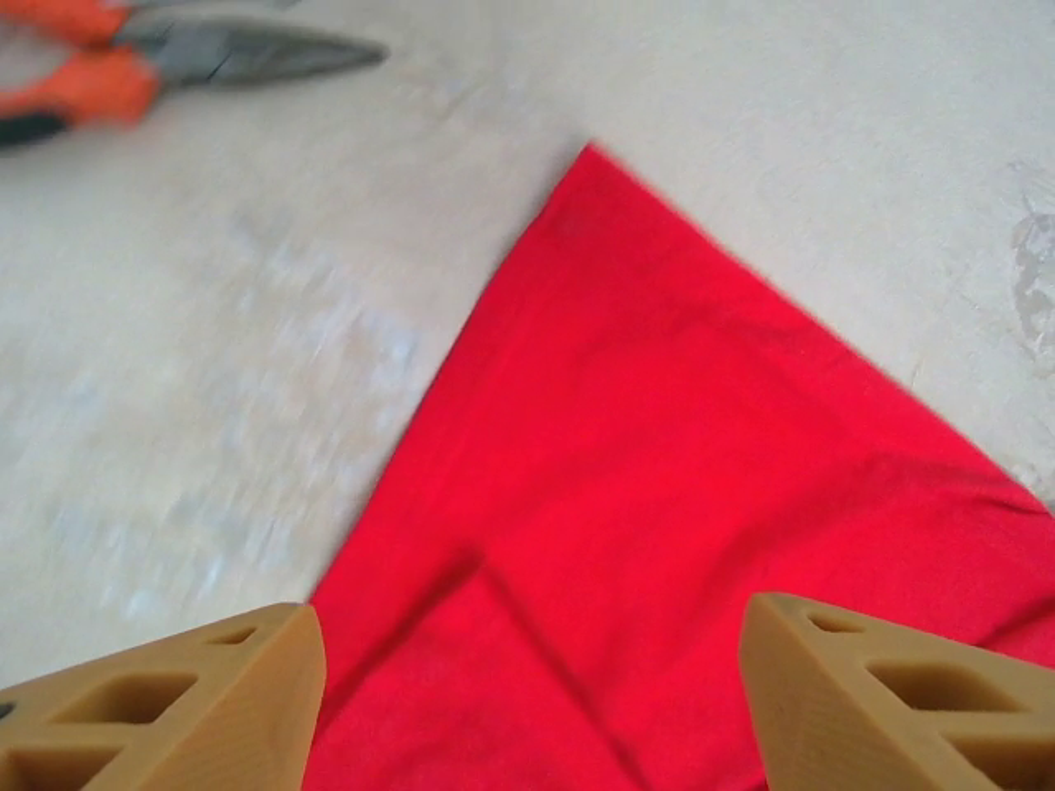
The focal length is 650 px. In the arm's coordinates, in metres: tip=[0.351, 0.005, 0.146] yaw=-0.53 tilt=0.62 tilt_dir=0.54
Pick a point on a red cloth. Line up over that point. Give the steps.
Red cloth: pixel (693, 495)
Going straight down, the gripper lands at: (399, 522)
Gap right in the image ~ 0.112 m
Gap up in the image ~ 0.007 m
Image right, in the arm's axes = (cos(yaw), sin(yaw)) = (cos(-0.53), sin(-0.53)) = (0.863, -0.506)
Image up, in the arm's axes = (-sin(yaw), cos(yaw)) = (0.506, 0.863)
Move = gap right * image right + gap up * image up = 0.112 * (0.863, -0.506) + 0.007 * (0.506, 0.863) = (0.100, -0.051) m
Goal = tip + move = (0.351, 0.005) + (0.100, -0.051) = (0.451, -0.046) m
Distance to move = sqrt(0.100**2 + (-0.051)**2) = 0.112 m
Lined up to begin with (within 0.02 m)? 0.112 >= 0.02, so no
